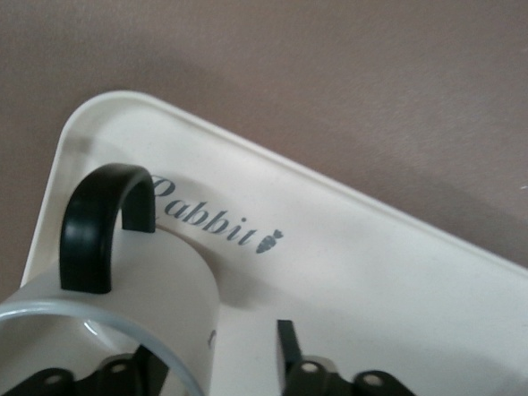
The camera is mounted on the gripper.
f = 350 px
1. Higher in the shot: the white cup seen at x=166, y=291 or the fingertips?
The white cup seen at x=166, y=291
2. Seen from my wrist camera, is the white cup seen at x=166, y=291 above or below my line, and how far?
0.039 m up
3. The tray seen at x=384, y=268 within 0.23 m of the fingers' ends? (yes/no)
Yes
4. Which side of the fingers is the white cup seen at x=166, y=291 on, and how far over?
0.018 m left
